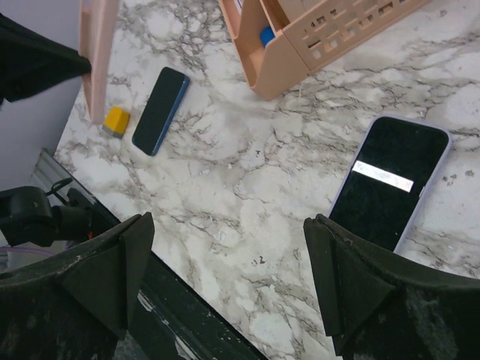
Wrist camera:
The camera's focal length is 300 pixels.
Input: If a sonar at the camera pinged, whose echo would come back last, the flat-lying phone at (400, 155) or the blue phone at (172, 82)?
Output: the blue phone
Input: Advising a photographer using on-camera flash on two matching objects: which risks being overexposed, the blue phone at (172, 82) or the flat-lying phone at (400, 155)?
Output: the flat-lying phone
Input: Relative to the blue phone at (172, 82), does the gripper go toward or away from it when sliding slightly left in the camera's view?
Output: toward
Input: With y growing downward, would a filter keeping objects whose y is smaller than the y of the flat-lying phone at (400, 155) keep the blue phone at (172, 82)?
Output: yes
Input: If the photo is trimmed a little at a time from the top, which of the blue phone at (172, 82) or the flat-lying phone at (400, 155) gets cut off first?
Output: the blue phone
